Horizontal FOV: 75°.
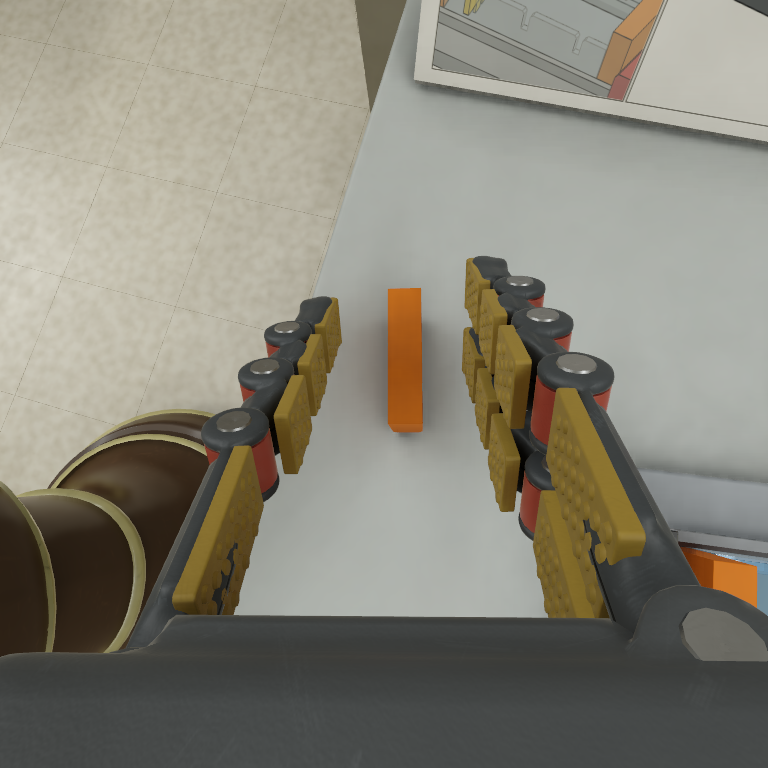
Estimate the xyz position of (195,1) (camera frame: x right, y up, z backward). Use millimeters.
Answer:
(-506, 1028, -1346)

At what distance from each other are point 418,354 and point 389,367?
0.043 feet

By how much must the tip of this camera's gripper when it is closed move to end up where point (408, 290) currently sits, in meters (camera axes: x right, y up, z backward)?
(0.005, 0.026, -0.045)

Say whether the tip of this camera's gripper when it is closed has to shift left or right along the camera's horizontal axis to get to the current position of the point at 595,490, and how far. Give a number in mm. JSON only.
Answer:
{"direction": "right", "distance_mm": 25}

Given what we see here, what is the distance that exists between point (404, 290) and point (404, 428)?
60 mm

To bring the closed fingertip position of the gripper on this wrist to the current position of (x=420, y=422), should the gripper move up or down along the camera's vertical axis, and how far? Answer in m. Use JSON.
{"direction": "down", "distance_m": 0.030}

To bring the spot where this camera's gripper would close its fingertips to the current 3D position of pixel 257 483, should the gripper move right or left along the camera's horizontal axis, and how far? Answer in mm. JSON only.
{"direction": "left", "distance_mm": 34}

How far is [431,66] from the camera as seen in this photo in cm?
26.5

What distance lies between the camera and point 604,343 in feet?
0.80

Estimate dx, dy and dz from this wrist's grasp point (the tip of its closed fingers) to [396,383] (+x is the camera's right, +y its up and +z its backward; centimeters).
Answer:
(-0.1, -1.4, -3.8)

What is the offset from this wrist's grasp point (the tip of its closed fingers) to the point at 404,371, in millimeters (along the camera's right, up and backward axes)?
(3, -9, -39)

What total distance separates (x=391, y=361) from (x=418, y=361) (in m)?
0.01

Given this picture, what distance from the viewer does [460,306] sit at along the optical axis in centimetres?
25.4

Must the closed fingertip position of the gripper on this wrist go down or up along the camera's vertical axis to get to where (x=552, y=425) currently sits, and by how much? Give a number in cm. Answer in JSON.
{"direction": "down", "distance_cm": 2.2}

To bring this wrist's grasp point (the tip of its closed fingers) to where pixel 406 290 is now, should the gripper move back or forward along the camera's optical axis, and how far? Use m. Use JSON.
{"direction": "forward", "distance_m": 0.045}

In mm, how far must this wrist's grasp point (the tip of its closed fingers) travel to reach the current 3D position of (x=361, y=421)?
87

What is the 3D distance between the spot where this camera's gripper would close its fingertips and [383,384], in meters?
0.08

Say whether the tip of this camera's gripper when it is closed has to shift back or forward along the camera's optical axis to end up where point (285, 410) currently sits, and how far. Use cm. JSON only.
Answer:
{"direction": "back", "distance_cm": 5.1}

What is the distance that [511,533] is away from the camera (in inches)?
9.16

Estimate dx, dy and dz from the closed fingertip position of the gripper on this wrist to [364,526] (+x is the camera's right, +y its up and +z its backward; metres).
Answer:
(-0.015, -0.082, -0.070)
